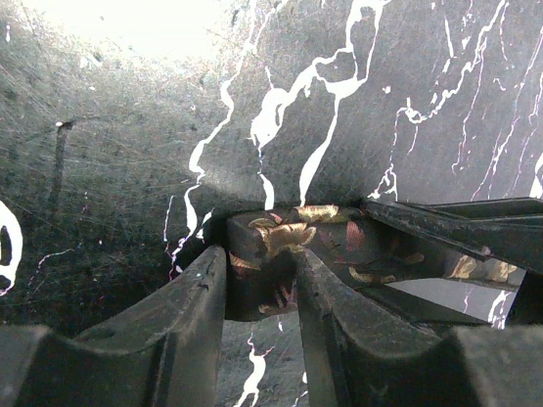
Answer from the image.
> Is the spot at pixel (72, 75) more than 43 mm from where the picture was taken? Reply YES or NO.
YES
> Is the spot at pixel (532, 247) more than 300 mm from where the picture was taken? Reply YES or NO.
NO
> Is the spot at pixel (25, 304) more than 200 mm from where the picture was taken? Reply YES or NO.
NO
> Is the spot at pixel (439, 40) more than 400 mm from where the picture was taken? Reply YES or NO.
NO
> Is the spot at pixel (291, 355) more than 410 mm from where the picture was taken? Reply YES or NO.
NO
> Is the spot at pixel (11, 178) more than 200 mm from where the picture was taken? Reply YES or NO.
NO
